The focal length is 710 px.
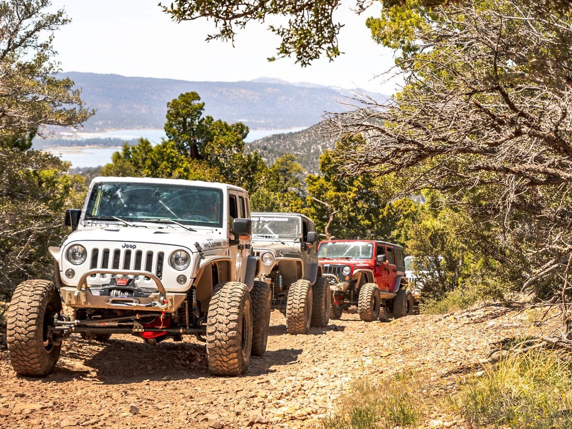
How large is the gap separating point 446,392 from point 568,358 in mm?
1109

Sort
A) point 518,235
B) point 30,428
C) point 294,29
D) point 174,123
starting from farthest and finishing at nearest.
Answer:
1. point 174,123
2. point 518,235
3. point 30,428
4. point 294,29

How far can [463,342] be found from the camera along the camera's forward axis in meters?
9.44

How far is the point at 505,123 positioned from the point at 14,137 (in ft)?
35.2

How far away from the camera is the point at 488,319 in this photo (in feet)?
34.6

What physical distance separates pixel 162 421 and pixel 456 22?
4336 millimetres

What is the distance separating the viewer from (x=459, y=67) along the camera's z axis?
6874 millimetres

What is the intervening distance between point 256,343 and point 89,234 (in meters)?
2.59

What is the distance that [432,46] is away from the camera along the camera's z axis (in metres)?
6.38

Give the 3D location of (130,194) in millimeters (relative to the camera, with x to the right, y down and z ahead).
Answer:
(-1840, -245, 8565)

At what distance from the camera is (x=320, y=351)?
9867 millimetres

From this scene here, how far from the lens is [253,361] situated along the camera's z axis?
8930 millimetres

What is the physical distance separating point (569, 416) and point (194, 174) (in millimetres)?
28980

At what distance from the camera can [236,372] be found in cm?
765

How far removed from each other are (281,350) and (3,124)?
4785 millimetres

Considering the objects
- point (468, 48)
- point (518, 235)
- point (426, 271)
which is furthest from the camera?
point (426, 271)

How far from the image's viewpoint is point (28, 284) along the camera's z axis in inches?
298

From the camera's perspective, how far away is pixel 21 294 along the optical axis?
7.36 meters

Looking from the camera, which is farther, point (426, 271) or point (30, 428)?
point (426, 271)

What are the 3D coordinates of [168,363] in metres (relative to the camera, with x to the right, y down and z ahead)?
(-1.40, 1.78, 8.67)

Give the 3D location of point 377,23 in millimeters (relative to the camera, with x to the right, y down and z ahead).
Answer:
(2036, -4226, 15562)

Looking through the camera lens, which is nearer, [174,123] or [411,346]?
[411,346]

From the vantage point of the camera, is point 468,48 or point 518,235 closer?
point 468,48
